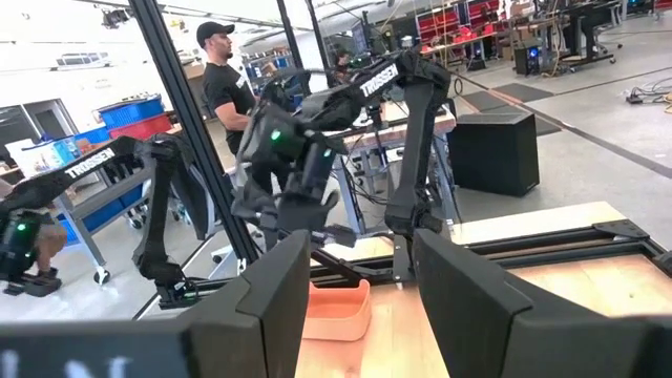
Now determine: point (426, 194) or point (631, 103), which is farther from the camera?
(1) point (631, 103)
(2) point (426, 194)
(1) point (631, 103)
For the log: distance between point (287, 194) and point (426, 194)?
(1) 30 centimetres
(2) 96 centimetres
(3) 172 centimetres
(4) 53 centimetres
(1) 30 centimetres
Tell me how far into the scene point (91, 27) sits, measured from the camera.
(1) 796 centimetres
(2) 1392 centimetres
(3) 456 centimetres
(4) 2433 centimetres
(3) 456 centimetres
